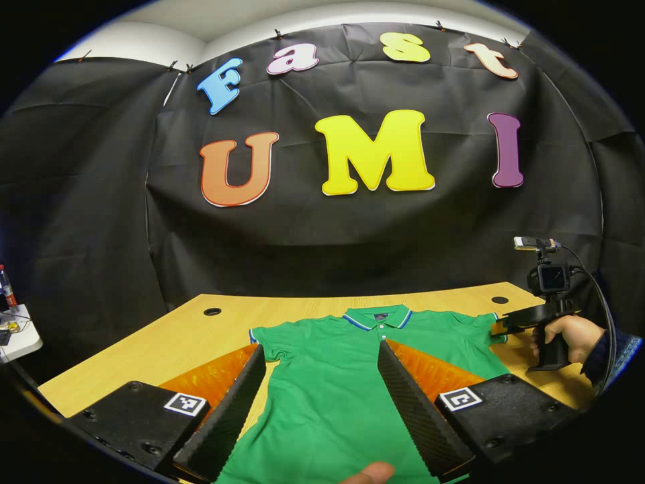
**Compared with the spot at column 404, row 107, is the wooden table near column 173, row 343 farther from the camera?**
No

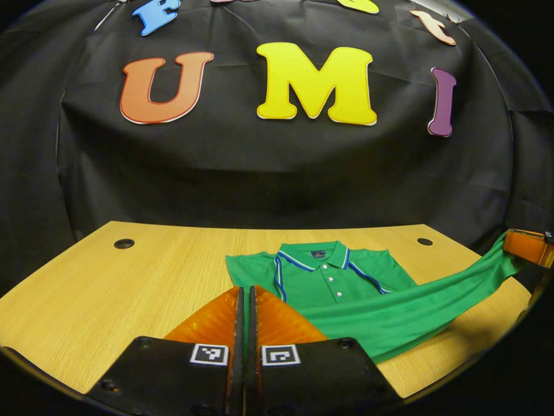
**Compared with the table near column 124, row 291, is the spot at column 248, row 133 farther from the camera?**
Yes

